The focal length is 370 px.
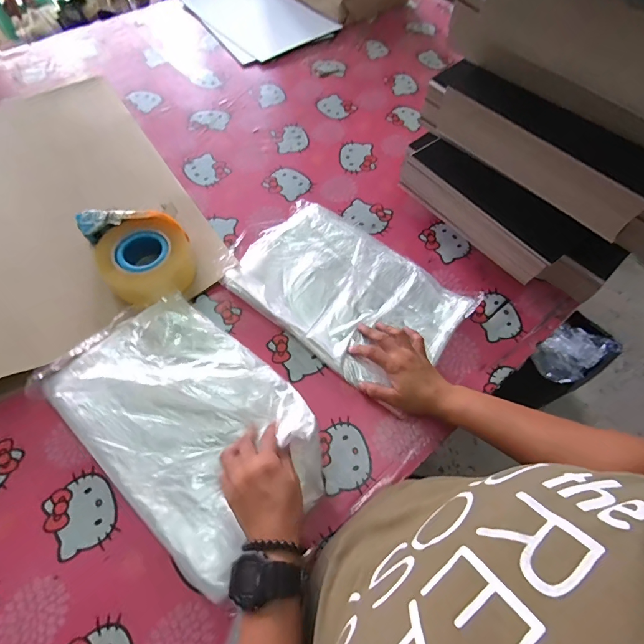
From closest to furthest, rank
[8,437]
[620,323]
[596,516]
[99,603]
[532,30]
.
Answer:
1. [596,516]
2. [532,30]
3. [99,603]
4. [8,437]
5. [620,323]

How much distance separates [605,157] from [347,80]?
0.588 metres

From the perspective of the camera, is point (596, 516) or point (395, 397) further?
point (395, 397)

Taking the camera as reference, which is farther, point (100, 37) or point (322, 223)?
point (100, 37)

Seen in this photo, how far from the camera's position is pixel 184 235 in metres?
0.554

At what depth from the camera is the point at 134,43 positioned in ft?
2.914

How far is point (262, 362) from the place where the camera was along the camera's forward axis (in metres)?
0.512

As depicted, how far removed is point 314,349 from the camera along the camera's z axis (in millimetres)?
523

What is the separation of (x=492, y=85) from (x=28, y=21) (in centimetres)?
213.7

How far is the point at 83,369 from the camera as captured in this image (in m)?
0.467

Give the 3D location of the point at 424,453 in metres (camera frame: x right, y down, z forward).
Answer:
(0.131, 0.169, 0.477)

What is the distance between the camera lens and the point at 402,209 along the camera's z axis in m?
0.660

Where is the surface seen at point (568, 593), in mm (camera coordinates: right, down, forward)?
(115, 126, 174)

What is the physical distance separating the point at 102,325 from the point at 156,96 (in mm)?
543

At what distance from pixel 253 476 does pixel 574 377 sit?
109.6cm

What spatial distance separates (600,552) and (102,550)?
46.8 centimetres

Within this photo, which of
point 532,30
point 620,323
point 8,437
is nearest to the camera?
point 532,30

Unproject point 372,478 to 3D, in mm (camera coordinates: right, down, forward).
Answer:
(62, 194, 461)

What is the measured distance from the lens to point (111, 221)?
0.539 metres

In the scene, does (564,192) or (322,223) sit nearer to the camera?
(564,192)

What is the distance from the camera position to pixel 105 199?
62.0 centimetres

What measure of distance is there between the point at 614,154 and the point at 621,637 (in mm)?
482

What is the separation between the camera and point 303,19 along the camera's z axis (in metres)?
0.914
